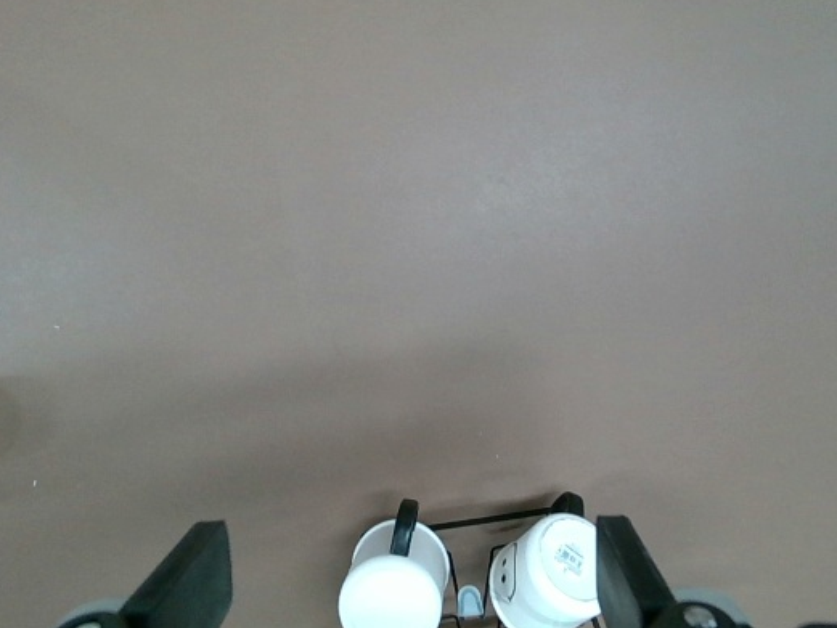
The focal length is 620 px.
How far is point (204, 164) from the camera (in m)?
0.636
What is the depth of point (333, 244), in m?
0.643
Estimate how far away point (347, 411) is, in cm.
65.7
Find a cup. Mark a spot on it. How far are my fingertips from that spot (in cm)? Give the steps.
Where the fingertips would meet: pixel (414, 529), depth ≈ 16.4 cm
Cup: pixel (392, 590), depth ≈ 51.2 cm
Forward = object depth − fingertip depth = 51.2 − 16.4 = 34.8 cm
Right of the fingertips ≈ -4.1 cm
Down from the fingertips ≈ 17.8 cm
Distance = √(forward² + right² + down²) = √(34.8² + (-4.1)² + 17.8²) = 39.3 cm
